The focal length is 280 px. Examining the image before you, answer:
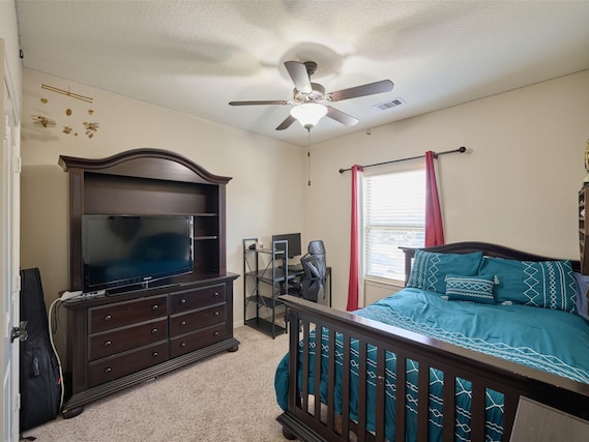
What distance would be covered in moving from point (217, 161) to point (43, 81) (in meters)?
1.71

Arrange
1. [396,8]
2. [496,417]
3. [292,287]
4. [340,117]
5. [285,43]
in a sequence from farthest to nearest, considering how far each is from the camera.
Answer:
1. [292,287]
2. [340,117]
3. [285,43]
4. [396,8]
5. [496,417]

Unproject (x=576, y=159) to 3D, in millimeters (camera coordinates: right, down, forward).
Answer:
(2430, -529, 2428)

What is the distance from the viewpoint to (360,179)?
3.88 metres

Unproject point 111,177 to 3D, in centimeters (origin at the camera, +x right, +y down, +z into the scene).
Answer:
(-175, -42, 260)

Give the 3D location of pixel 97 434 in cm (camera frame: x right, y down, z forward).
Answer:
(-131, 141, 181)

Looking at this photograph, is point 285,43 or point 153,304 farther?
point 153,304

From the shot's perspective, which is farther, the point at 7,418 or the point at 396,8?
the point at 396,8

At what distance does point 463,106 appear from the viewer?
3.02 metres

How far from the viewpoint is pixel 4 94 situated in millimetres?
1036

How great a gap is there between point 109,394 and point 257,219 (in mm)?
2421

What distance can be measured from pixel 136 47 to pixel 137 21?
292 millimetres

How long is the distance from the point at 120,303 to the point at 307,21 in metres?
2.51

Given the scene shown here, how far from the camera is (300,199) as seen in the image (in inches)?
180

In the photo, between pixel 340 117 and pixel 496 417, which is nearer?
pixel 496 417

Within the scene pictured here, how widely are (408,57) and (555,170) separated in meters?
1.71

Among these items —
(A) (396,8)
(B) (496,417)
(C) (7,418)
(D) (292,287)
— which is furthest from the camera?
(D) (292,287)

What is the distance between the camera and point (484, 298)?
7.87ft

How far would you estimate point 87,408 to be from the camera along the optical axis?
205 centimetres

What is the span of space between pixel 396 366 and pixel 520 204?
2.33 metres

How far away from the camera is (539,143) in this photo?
8.48 ft

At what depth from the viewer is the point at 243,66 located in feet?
7.27

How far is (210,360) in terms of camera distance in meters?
2.74
